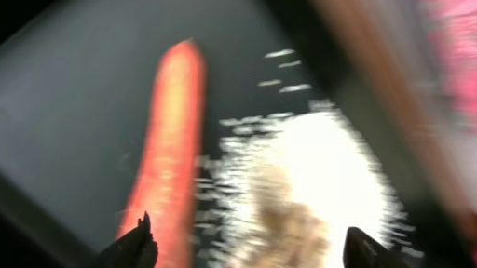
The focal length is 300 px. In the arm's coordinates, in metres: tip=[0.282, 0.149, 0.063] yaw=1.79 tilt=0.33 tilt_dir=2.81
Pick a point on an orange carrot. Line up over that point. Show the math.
Orange carrot: pixel (162, 195)
Spot straight below the gripper: (224, 175)
Offset right in the image ≈ -0.032 m
Offset up in the image ≈ -0.007 m
Image right, in the arm's axes = (cos(yaw), sin(yaw)) = (cos(1.79), sin(1.79)) = (-0.217, 0.976)
Image up, in the arm's axes = (-sin(yaw), cos(yaw)) = (-0.976, -0.217)
Move = offset right · image right + offset up · image up = -0.032 · (-0.217, 0.976) + (-0.007) · (-0.976, -0.217) = (0.014, -0.030) m
New position = tip + move = (0.282, 0.149) + (0.014, -0.030) = (0.296, 0.119) m
Distance to move = √(0.014² + (-0.030)²) = 0.033 m
Lined up before the move (within 0.02 m)? 0.033 ≥ 0.02, so no
